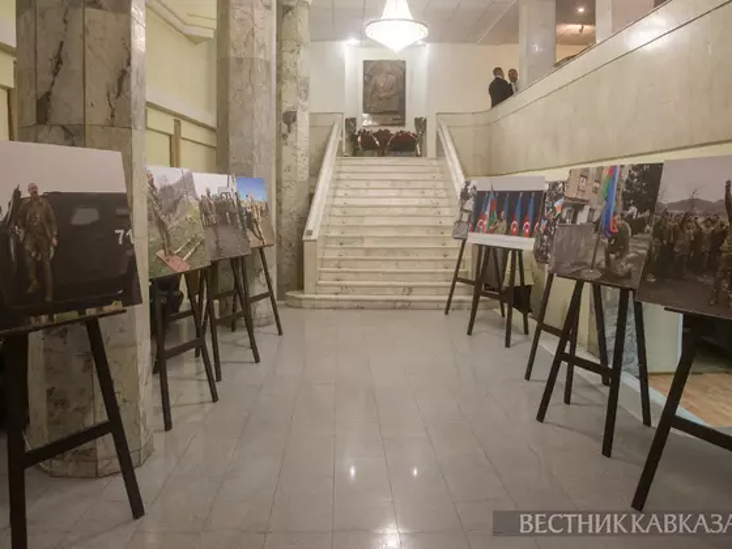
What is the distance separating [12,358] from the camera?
8.61 feet

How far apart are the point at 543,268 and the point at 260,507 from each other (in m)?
7.22

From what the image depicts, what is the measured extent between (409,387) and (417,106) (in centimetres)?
1546

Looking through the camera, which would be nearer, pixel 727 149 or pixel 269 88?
pixel 727 149

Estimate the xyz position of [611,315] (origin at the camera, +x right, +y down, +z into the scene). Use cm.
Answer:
(270, 45, 720)

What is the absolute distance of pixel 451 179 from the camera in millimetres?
13437

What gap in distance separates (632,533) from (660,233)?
1.49 metres

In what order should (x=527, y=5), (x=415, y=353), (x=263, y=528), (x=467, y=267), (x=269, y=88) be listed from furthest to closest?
(x=527, y=5) → (x=467, y=267) → (x=269, y=88) → (x=415, y=353) → (x=263, y=528)

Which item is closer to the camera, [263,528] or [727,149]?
[263,528]

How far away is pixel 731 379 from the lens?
25.9 feet

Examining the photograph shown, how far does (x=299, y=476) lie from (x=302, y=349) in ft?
10.6

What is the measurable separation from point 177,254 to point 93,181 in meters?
1.43

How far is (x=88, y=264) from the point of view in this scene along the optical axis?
296cm

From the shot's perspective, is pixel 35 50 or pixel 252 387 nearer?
pixel 35 50

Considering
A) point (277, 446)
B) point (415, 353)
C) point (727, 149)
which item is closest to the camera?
point (277, 446)

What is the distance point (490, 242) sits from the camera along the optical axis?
727cm

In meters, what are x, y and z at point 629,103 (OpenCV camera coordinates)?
(2.96, -1.92, 7.37)

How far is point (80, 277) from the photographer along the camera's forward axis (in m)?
2.92

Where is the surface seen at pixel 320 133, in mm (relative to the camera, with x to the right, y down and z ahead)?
(-1078, -3354, 15500)

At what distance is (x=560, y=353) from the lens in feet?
14.4

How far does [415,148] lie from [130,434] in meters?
16.0

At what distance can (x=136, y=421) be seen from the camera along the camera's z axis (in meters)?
3.74

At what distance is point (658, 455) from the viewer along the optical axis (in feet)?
10.6
